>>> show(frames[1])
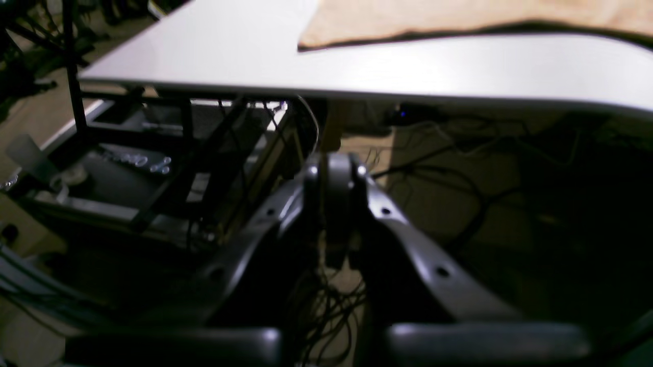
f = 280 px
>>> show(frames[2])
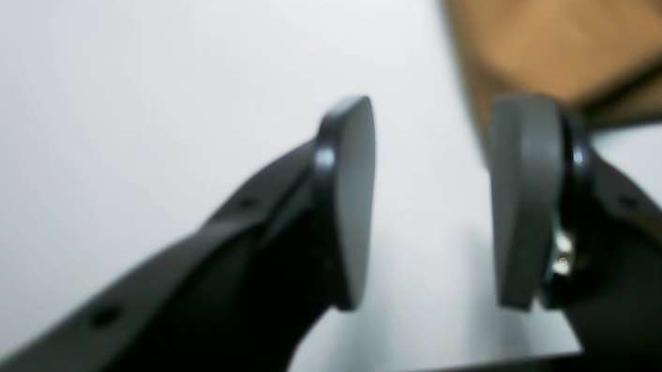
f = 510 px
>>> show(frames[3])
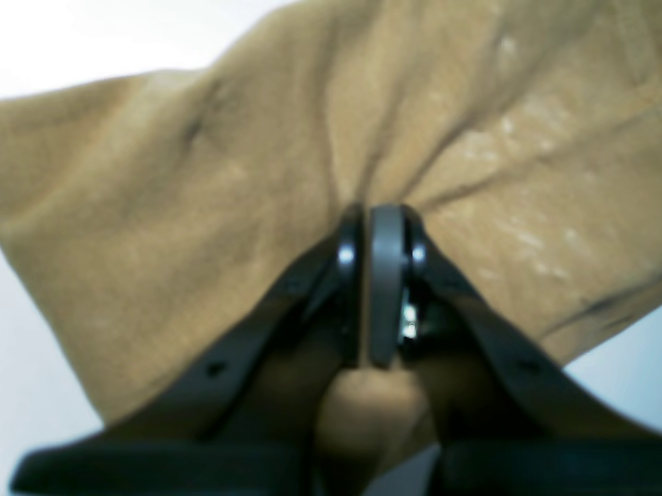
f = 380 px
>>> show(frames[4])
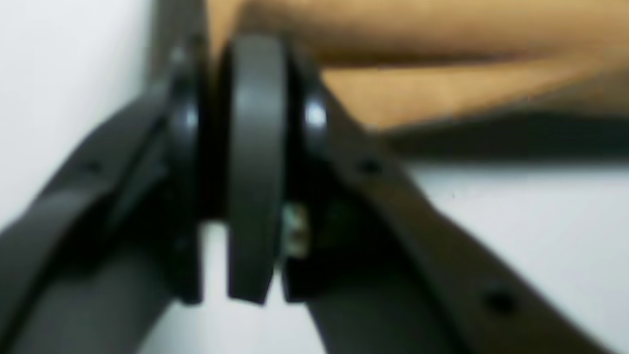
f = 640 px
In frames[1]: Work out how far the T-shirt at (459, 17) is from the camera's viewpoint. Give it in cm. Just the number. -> 27.9
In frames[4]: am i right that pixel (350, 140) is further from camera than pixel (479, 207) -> No.
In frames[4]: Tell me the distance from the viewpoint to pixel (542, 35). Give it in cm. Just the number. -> 19.8
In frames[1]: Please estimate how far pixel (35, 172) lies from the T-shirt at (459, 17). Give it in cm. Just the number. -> 109.4
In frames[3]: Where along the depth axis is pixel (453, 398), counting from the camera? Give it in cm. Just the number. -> 7.9
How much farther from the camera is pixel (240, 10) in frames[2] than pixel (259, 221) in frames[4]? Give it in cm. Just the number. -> 8.1
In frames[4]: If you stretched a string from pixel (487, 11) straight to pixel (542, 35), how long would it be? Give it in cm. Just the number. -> 2.1
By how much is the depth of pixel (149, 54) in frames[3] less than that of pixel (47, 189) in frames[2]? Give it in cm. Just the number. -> 6.7
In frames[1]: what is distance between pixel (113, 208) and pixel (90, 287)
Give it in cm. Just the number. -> 36.9
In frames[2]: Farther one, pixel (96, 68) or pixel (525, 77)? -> pixel (96, 68)
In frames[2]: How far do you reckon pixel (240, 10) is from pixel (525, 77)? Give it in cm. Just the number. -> 10.1
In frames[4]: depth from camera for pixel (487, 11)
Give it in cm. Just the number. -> 19.0
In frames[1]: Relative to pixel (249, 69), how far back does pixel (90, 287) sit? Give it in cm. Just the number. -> 61.5
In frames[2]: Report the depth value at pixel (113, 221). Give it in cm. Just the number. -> 20.7
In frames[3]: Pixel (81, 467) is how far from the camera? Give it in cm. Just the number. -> 4.2
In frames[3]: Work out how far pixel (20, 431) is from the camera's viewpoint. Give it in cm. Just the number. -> 14.0
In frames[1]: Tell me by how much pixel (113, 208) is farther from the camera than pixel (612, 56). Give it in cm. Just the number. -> 51.2
